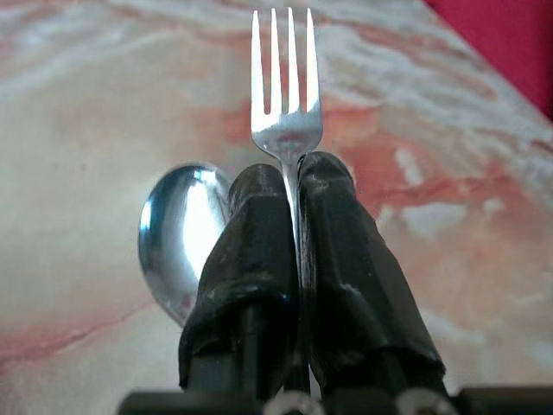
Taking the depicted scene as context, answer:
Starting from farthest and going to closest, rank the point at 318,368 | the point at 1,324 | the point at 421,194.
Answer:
the point at 421,194 > the point at 1,324 > the point at 318,368

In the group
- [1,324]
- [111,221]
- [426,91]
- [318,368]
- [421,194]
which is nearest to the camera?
[318,368]

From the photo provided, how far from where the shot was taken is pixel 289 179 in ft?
0.35

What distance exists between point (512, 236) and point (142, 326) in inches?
6.99

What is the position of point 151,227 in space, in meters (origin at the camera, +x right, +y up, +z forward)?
(-0.046, -0.009, 0.129)

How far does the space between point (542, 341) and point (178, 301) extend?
0.15 m

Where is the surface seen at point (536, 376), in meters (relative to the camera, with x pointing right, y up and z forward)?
(0.101, -0.067, 0.135)

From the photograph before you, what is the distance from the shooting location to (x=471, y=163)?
20.5 cm

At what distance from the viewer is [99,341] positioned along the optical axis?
0.12 meters

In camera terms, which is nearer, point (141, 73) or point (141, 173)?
point (141, 173)

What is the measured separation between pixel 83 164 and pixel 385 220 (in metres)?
0.15

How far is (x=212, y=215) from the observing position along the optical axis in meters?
0.13

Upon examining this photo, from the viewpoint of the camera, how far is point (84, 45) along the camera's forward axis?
0.722ft

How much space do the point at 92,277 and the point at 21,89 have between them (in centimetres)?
12.7

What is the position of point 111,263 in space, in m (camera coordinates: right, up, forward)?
(-0.064, -0.023, 0.136)

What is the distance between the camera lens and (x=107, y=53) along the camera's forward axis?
219 millimetres

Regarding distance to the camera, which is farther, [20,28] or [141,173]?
[20,28]

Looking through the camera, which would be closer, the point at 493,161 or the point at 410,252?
the point at 410,252

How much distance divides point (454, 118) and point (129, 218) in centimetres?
20.9

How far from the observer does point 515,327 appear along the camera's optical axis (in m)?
0.15

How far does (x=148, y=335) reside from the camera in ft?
0.40

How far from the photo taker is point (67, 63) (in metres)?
0.21

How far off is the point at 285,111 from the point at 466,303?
113 millimetres
